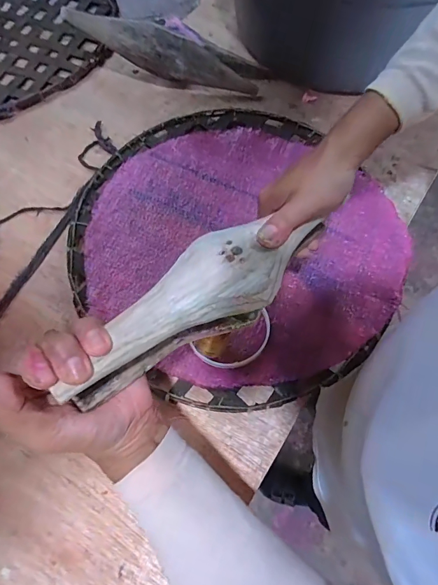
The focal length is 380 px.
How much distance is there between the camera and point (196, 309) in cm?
24.7

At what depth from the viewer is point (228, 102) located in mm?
550

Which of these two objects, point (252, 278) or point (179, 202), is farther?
point (179, 202)

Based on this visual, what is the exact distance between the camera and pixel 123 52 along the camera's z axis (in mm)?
514

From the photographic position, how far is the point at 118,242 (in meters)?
0.450

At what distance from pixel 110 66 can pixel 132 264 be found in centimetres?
33.8

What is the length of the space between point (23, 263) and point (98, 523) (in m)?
0.291

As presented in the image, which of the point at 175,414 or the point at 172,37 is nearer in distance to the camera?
the point at 175,414

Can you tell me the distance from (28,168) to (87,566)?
467 mm

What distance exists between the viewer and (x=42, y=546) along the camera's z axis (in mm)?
341

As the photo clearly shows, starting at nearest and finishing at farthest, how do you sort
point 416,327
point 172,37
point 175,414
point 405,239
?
point 416,327 < point 175,414 < point 405,239 < point 172,37

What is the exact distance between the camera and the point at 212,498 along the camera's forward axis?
0.871ft

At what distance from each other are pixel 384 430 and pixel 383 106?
0.775 ft

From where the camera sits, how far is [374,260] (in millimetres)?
436

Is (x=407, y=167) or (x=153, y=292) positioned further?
(x=407, y=167)

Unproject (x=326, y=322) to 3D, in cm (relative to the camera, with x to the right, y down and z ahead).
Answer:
(11.6, 3.3, 40.8)

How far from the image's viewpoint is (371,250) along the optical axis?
441 millimetres

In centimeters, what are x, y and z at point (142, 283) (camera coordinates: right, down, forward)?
(-8.7, -1.0, 43.0)

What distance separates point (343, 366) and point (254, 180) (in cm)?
25.2

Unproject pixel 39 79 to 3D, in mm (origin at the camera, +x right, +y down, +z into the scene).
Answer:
(-266, -316, 562)

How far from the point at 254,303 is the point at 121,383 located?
10.6cm

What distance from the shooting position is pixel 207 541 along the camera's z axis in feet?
0.821

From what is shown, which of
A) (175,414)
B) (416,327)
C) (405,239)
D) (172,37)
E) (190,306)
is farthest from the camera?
(172,37)
